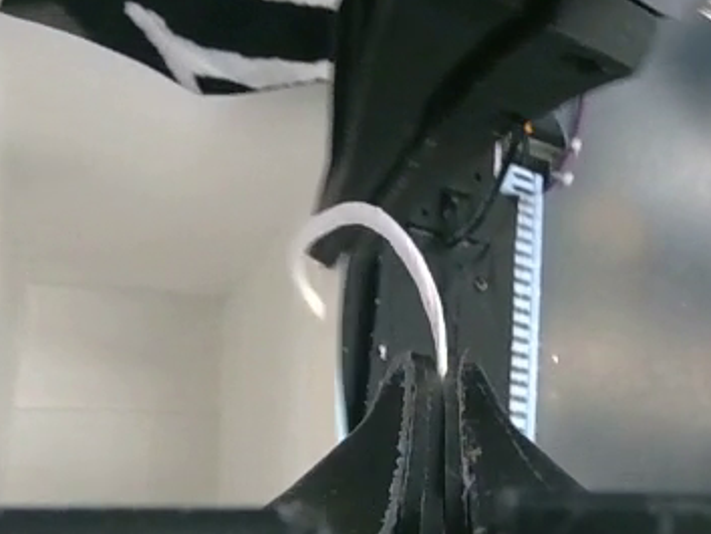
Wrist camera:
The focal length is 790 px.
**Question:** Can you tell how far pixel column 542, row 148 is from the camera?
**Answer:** It's roughly 61.8 centimeters from the lens.

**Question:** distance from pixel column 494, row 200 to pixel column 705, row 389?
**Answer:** Roughly 24.4 centimeters in a straight line.

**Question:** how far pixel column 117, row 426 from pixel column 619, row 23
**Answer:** Best guess: 37.7 centimeters.

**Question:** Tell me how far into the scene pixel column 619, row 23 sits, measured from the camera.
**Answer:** 14.8 centimeters or so.

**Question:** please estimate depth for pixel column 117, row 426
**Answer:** Its depth is about 45.0 centimeters.

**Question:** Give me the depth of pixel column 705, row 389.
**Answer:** Depth: 61.5 centimeters.

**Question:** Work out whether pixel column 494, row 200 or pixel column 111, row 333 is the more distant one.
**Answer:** The more distant is pixel column 494, row 200.

